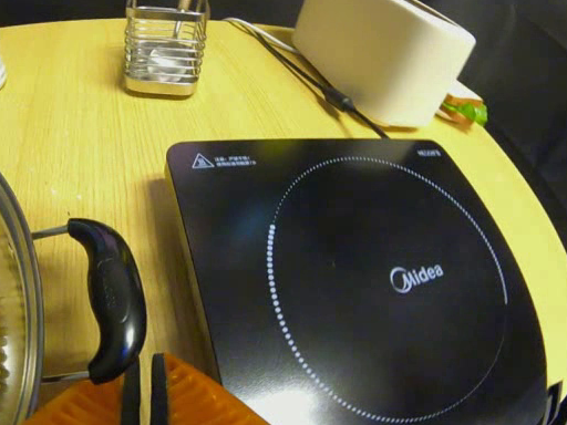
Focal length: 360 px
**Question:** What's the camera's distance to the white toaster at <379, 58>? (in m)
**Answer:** 0.338 metres.

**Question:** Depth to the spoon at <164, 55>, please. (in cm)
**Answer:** 28.7 centimetres.

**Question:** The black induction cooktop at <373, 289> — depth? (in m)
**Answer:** 0.188 metres.

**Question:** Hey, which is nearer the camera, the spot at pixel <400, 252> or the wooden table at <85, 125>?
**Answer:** The spot at pixel <400, 252>.

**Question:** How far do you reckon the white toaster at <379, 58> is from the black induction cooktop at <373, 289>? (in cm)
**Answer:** 27.5 centimetres.

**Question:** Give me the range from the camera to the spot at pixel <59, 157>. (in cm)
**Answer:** 23.2 centimetres.

